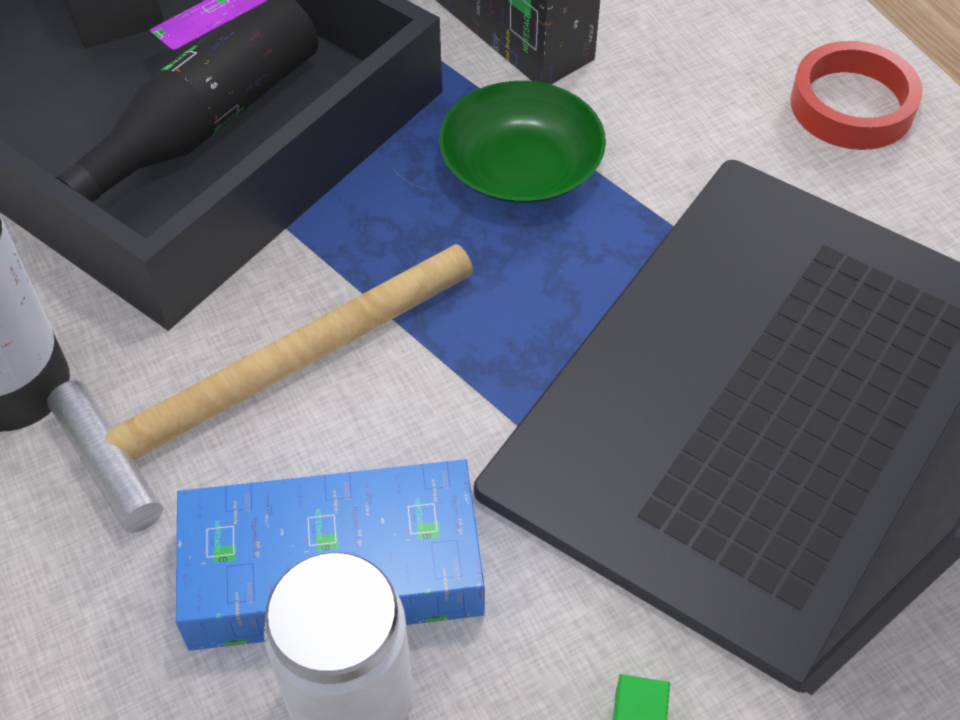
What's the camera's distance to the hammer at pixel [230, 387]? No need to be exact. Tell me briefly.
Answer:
Estimated at 84 centimeters.
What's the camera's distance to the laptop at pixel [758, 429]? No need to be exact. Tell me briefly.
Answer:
Estimated at 83 centimeters.
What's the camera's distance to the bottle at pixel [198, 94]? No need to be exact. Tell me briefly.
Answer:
Estimated at 95 centimeters.
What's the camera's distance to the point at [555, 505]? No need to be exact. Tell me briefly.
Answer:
Estimated at 80 centimeters.
